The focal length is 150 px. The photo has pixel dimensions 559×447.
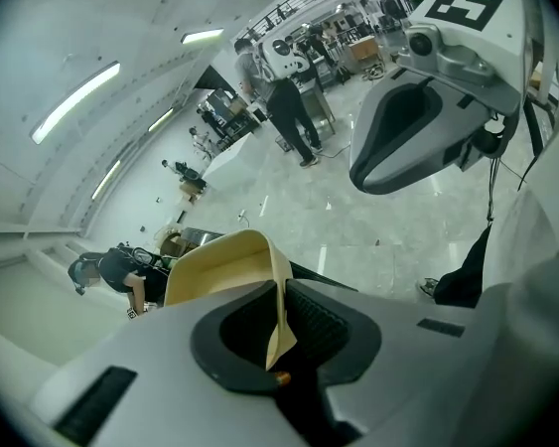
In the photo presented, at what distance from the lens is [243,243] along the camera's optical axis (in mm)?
164

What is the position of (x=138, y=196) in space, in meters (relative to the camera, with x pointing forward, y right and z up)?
(3.416, -4.167, 0.725)

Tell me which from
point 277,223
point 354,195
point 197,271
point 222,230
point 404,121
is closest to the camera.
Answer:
point 404,121

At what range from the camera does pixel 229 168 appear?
2577 mm

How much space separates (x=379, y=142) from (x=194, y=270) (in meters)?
0.234

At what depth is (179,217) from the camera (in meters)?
4.428

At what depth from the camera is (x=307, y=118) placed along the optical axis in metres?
1.571

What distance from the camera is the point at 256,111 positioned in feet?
11.841

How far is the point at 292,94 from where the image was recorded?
1.276 meters

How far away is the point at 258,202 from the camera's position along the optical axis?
2.165 m

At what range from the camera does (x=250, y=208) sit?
222.9cm

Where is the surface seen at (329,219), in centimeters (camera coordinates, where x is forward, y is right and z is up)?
(134.7, 45.6, 3.8)

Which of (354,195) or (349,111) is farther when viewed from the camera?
(349,111)

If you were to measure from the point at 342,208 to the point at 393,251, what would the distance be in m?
0.577

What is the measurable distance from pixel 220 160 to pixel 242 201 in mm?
1102

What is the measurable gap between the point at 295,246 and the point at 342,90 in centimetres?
334.5

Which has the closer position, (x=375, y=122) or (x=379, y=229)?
(x=375, y=122)

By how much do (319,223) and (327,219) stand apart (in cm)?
8.7

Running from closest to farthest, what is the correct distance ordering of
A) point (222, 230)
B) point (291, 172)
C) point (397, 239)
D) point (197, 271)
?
point (197, 271)
point (397, 239)
point (291, 172)
point (222, 230)

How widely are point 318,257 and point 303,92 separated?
1.878 metres

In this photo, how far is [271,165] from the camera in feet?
8.113

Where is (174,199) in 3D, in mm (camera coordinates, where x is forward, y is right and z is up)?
(4258, -3428, 743)

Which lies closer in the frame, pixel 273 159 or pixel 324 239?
pixel 324 239
